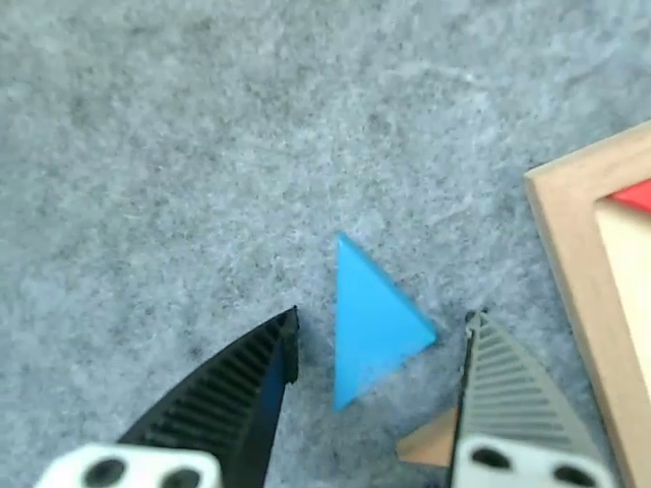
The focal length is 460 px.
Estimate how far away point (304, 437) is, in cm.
13.3
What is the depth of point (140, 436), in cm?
8.2
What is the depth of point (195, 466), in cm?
7.2
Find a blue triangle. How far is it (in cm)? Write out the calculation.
Pixel: (371, 325)
Edges: (336, 321), (432, 321)
Size in the image = 432 - 336 = 96 px
Real size: about 2.5 cm
Distance from the camera = focal length * real size / size in the image = 460 * 2.5 / 96 = 12.0 cm
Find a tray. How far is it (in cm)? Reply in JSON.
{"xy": [570, 264], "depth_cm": 10.3}
